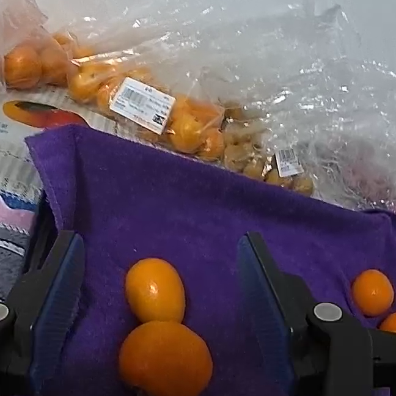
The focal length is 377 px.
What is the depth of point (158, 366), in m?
0.139
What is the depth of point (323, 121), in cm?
35.9
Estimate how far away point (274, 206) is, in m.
0.307
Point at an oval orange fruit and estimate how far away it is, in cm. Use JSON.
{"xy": [156, 289], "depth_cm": 18.4}
